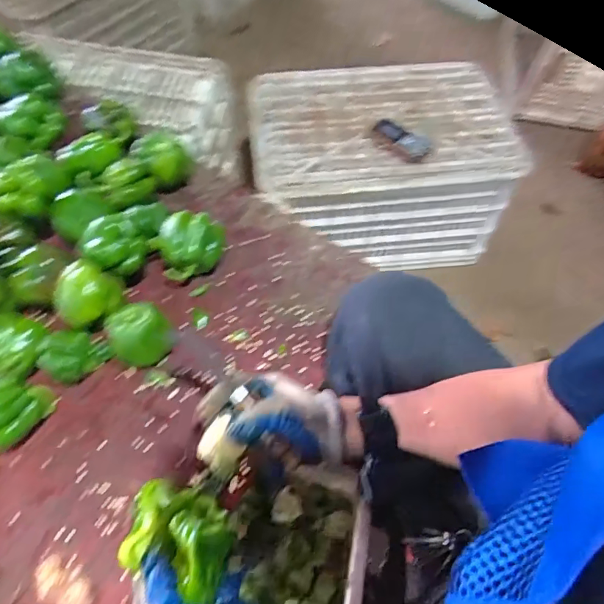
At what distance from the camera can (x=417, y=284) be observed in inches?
20.71

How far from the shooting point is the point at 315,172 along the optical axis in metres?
0.844

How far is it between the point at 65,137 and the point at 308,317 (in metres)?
0.469

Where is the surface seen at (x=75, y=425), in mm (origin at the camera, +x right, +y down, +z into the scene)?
(-269, 146, 563)

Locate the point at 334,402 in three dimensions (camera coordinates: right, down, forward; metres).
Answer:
(0.033, 0.100, 0.473)

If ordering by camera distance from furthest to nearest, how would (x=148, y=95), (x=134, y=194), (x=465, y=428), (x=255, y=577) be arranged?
(x=148, y=95), (x=134, y=194), (x=255, y=577), (x=465, y=428)

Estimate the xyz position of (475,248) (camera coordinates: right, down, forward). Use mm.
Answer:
(377, -116, 1029)

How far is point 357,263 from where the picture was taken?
687mm

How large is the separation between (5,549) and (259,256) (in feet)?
1.481

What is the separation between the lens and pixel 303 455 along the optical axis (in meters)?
0.469

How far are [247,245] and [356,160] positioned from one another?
0.295 meters

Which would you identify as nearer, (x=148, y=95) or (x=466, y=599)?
(x=466, y=599)

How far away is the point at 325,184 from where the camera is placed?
2.730 ft

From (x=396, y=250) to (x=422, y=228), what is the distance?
3.02 inches

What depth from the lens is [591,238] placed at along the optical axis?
1312mm

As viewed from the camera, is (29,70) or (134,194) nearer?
(134,194)

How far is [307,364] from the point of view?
0.618 meters

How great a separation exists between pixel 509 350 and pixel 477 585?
0.751 m

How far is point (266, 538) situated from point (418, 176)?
629 mm

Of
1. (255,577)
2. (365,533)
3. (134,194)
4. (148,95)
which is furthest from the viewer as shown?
(148,95)

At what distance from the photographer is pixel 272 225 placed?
72.1cm

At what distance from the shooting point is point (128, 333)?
55.3 centimetres

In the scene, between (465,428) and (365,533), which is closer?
(465,428)
